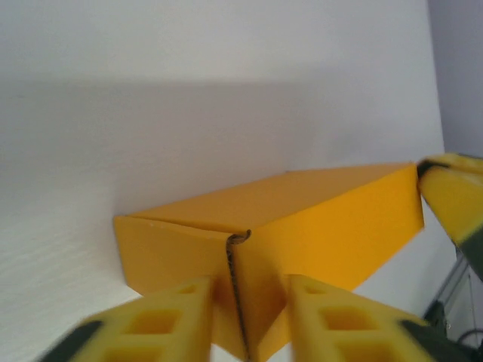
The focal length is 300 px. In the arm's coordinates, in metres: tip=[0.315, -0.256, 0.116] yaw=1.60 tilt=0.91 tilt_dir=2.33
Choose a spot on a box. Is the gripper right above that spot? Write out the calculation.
Box: pixel (302, 219)
Going straight down, the gripper lands at: (245, 290)
Error right in the image ≈ 0.022 m
Error up in the image ≈ 0.021 m
Image right, in the arm's axes = (cos(yaw), sin(yaw)) = (cos(1.60), sin(1.60)) = (-0.029, 1.000)
Image up, in the arm's axes = (-sin(yaw), cos(yaw)) = (-1.000, -0.029)
Move = error right × image right + error up × image up = 0.022 × (-0.029, 1.000) + 0.021 × (-1.000, -0.029) = (-0.022, 0.021) m
Target = tip + move = (0.315, -0.256) + (-0.022, 0.021) = (0.293, -0.235) m
Length of the move = √((-0.022)² + 0.021²) = 0.030 m
Lined up (within 0.02 m)? 0.030 ≥ 0.02, so no
